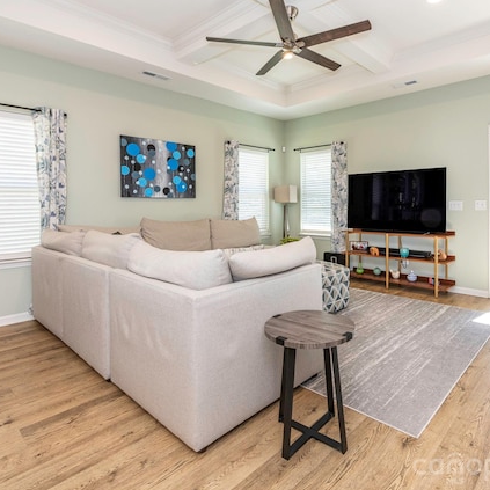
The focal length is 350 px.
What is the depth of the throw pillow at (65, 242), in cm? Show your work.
Edge pixels: (40, 237), (82, 244)
Actual span ~ 37.0 cm
Span in the image = sqrt((82 - 40)**2 + (244 - 237)**2) = 43 px
Depth = focal length * actual span / span in the image = 350 * 37.0 / 43 = 301.2 cm
